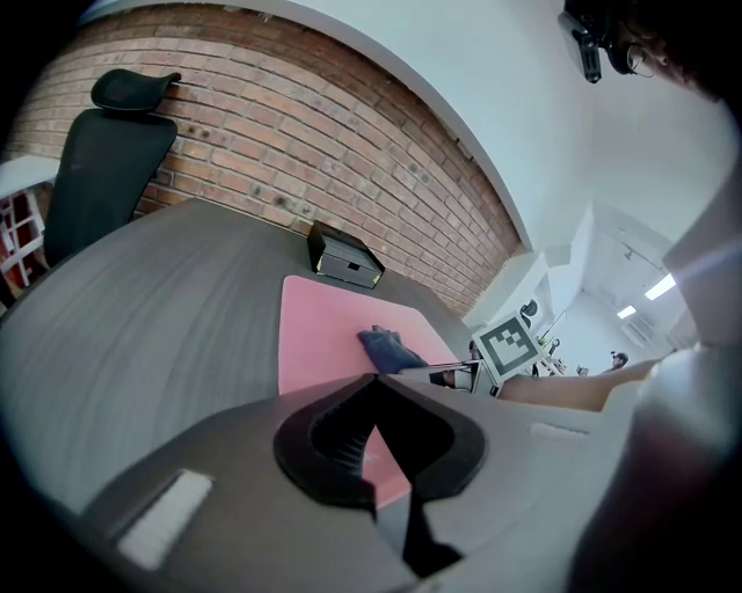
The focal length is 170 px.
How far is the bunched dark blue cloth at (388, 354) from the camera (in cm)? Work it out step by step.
Real size ≈ 5.9 cm
Edge pixels: (376, 366), (402, 341)
Apparent size = √((402 − 376)² + (366 − 341)²) = 36 px
Depth = focal length × real size ÷ apparent size = 170 × 5.9 ÷ 36 = 27.9 cm
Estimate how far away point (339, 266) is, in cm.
45.3
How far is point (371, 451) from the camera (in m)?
0.156
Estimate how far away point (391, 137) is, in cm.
51.2
